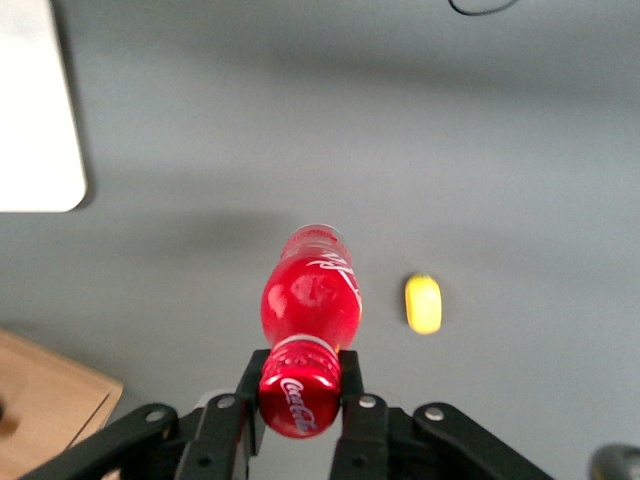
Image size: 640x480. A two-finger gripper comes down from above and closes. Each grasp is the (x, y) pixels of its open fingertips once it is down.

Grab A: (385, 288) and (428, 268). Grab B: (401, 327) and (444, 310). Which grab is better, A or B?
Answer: B

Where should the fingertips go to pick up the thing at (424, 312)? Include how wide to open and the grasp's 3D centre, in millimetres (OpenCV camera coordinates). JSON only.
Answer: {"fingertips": [[395, 304], [445, 296]], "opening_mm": 72, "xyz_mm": [136, 86, 546]}

